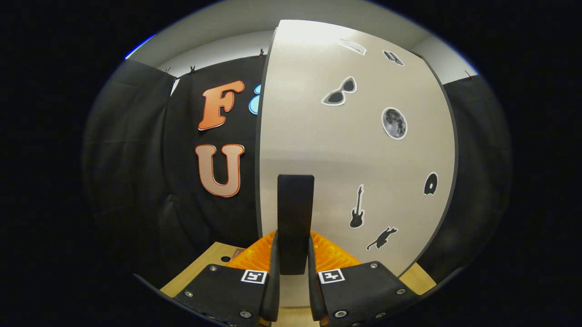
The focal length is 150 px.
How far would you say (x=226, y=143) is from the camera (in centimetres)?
70.5

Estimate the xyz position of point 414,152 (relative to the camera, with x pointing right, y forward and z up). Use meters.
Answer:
(0.177, 0.154, 0.023)

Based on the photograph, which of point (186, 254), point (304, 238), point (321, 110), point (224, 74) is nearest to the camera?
point (304, 238)

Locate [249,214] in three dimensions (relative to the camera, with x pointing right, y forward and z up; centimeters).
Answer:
(-22.8, 72.8, -29.2)

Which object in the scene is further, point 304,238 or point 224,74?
point 224,74

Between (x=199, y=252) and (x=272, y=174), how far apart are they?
0.834 m

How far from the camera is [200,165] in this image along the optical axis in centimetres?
70.3

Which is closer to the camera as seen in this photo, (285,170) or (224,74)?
(285,170)

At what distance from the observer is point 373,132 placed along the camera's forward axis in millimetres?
156

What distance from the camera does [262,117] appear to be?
15.9 cm

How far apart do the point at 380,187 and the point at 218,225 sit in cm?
87.2

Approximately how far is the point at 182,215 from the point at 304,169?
32.21 inches

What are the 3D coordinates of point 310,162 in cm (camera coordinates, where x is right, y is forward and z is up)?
(2.1, 16.5, 0.5)

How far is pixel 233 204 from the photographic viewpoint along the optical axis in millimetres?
720

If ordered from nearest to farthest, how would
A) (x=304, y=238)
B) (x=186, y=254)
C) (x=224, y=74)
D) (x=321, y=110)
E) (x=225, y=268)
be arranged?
(x=225, y=268) → (x=304, y=238) → (x=321, y=110) → (x=186, y=254) → (x=224, y=74)

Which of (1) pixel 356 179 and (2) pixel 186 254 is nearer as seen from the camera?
(1) pixel 356 179

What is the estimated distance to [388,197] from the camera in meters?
0.164

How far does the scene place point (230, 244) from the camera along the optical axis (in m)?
0.733

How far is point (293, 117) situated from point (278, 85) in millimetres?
55

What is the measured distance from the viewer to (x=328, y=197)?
0.167m

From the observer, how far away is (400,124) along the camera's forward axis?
0.497 feet

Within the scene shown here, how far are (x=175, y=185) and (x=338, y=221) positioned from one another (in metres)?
0.873

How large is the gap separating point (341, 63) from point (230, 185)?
73.8cm
